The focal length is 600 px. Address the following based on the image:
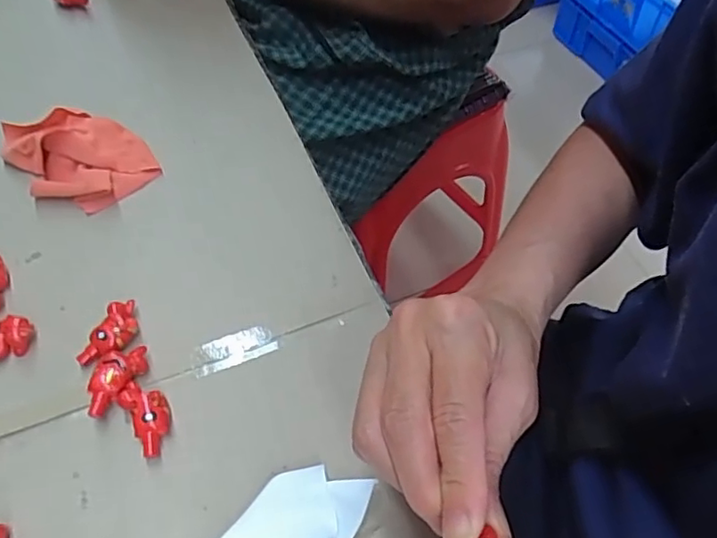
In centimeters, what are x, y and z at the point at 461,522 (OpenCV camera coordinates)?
(3.4, 8.4, 19.6)

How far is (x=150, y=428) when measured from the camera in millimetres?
291

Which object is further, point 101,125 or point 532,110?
point 532,110

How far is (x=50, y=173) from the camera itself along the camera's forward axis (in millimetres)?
382

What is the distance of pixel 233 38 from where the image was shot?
519mm

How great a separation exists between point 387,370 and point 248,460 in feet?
0.35

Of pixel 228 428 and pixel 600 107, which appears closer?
pixel 228 428

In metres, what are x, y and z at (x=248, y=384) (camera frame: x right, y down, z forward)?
(-0.056, 0.060, 0.315)

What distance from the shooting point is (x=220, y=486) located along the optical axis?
28.7 centimetres

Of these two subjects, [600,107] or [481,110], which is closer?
[600,107]

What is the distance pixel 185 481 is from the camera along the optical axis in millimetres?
288

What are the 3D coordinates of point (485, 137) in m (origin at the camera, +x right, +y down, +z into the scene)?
(0.173, -0.178, 0.800)

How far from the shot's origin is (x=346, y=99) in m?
0.58

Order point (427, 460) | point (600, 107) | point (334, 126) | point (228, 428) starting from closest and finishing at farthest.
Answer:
1. point (427, 460)
2. point (228, 428)
3. point (600, 107)
4. point (334, 126)

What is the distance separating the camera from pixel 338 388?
316 mm

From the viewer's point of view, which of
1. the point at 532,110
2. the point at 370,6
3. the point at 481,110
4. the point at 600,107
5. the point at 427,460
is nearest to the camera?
the point at 427,460

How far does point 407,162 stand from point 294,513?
0.47 meters

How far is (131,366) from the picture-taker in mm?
306

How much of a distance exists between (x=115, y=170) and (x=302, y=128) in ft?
0.74

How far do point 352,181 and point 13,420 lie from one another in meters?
0.40

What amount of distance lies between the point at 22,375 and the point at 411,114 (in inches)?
16.39

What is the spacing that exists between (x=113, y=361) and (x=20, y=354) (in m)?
0.06

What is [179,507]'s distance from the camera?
281mm
